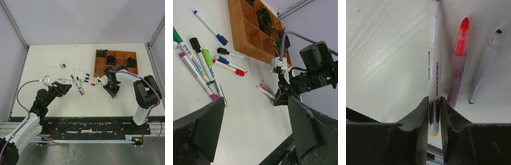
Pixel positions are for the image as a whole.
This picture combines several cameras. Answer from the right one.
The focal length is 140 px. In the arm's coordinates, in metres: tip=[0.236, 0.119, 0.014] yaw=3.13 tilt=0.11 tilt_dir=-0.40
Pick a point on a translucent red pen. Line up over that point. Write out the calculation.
Translucent red pen: pixel (458, 65)
Where the gripper would land: (434, 98)
Error right in the image ≈ 0.020 m
Error up in the image ≈ 0.052 m
Image right, in the arm's axes = (cos(yaw), sin(yaw)) = (cos(3.13), sin(3.13)) = (-1.000, 0.012)
Image up, in the arm's axes = (-sin(yaw), cos(yaw)) = (-0.012, -1.000)
Move = error right × image right + error up × image up = 0.020 × (-1.000, 0.012) + 0.052 × (-0.012, -1.000) = (-0.021, -0.052) m
New position = tip + move = (0.236, 0.119) + (-0.021, -0.052) = (0.215, 0.067) m
Length of the move = √((-0.021)² + (-0.052)²) = 0.056 m
Lined up already (within 0.02 m)? 0.056 ≥ 0.02, so no
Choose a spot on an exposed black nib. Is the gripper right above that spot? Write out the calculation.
Exposed black nib: pixel (499, 31)
Where the gripper would land: (434, 98)
Error right in the image ≈ 0.043 m
Error up in the image ≈ 0.081 m
Image right, in the arm's axes = (cos(yaw), sin(yaw)) = (cos(3.13), sin(3.13)) = (-1.000, 0.012)
Image up, in the arm's axes = (-sin(yaw), cos(yaw)) = (-0.012, -1.000)
Move = error right × image right + error up × image up = 0.043 × (-1.000, 0.012) + 0.081 × (-0.012, -1.000) = (-0.044, -0.080) m
New position = tip + move = (0.236, 0.119) + (-0.044, -0.080) = (0.192, 0.039) m
Length of the move = √((-0.044)² + (-0.080)²) = 0.091 m
Lined up (within 0.02 m)? 0.091 ≥ 0.02, so no
